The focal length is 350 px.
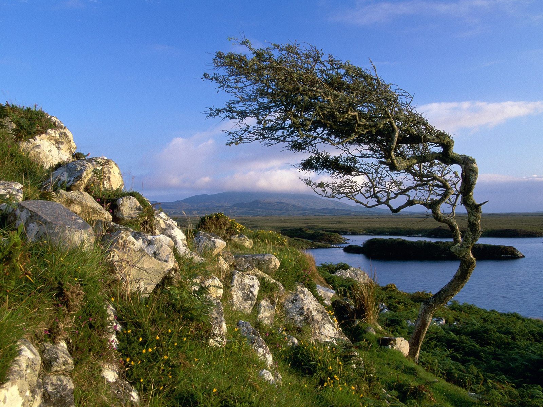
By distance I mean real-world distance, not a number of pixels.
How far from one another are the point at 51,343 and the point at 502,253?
47.5m

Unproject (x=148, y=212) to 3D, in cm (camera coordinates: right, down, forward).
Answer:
(-272, 21, 766)

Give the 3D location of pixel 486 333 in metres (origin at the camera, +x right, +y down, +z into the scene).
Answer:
(7.66, 4.64, 12.31)

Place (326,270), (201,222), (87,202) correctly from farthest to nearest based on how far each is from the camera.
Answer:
(326,270) → (201,222) → (87,202)

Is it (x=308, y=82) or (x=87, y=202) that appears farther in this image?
(x=308, y=82)

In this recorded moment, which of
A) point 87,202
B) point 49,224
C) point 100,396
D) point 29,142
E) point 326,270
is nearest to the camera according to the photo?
point 100,396

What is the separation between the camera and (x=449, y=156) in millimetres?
10547

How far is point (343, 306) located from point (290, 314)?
9.66ft

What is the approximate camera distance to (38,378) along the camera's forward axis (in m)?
3.40

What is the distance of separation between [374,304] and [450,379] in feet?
8.90

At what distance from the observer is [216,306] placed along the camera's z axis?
5.76m

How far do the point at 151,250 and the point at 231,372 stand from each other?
2.33 meters

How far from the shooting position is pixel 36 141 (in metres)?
8.84

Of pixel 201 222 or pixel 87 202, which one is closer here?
pixel 87 202

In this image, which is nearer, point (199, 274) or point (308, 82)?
point (199, 274)

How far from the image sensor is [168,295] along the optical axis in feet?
17.9

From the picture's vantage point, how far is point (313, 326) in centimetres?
853

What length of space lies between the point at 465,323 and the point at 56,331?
1495cm

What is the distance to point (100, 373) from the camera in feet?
13.1

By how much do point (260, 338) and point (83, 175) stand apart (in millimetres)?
4932

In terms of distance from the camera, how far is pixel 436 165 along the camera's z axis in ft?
37.7

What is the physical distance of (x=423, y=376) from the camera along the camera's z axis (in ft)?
26.7

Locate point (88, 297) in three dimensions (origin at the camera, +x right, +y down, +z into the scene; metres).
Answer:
(-2.34, 1.20, 4.43)
